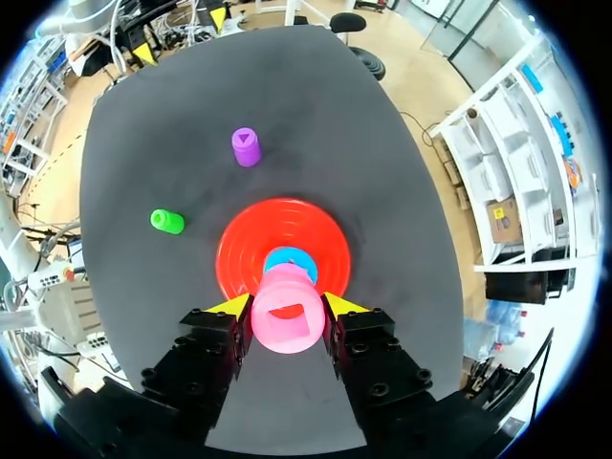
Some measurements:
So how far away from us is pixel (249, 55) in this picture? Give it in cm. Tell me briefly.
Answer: Pixel (249, 55) sits 30.6 cm from the camera.
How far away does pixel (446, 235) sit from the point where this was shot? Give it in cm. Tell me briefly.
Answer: The distance between the lens and pixel (446, 235) is 28.1 cm.
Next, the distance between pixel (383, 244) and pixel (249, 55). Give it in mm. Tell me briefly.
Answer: The estimated distance from pixel (249, 55) to pixel (383, 244) is 443 mm.
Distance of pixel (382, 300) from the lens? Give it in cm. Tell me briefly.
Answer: The depth of pixel (382, 300) is 26.0 cm.
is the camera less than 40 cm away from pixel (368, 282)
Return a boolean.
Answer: True
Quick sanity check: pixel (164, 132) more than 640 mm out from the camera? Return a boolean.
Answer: False
